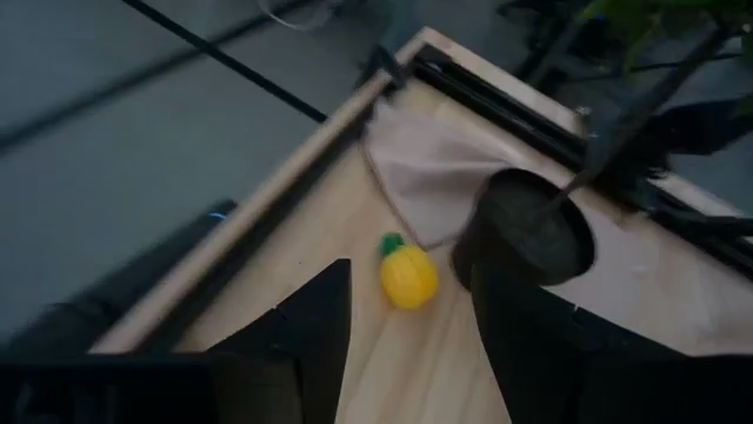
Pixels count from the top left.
To shove the plant pot at pixel (x=524, y=236) toward the middle of the image, which side of it do you press on, right or left?
Answer: right
A crop window starts centred on the image; to bring it closer to the plant pot at pixel (x=524, y=236), should it slide left or right?
Answer: right
